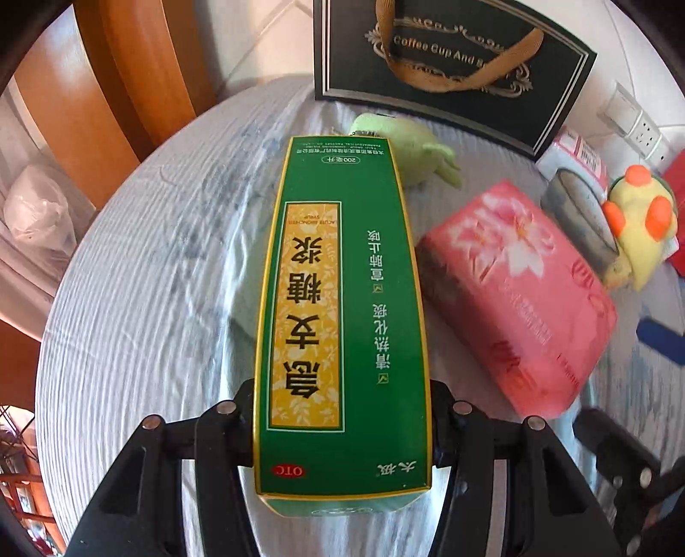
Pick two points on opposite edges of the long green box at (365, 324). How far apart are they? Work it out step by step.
Actual size ≈ 5.1 cm
Edge pixels: (258, 326), (424, 323)
Apparent size = √((424 - 258)² + (326 - 323)²) = 166 px
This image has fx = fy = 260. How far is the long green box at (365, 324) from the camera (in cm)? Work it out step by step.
Distance = focal length × actual size / apparent size = 260 × 5.1 / 166 = 8.0 cm
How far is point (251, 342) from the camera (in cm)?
13.7
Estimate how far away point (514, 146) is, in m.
0.215
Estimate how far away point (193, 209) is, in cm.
17.6
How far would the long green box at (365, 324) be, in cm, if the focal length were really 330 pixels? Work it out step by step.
Distance = focal length × actual size / apparent size = 330 × 5.1 / 166 = 10.1 cm
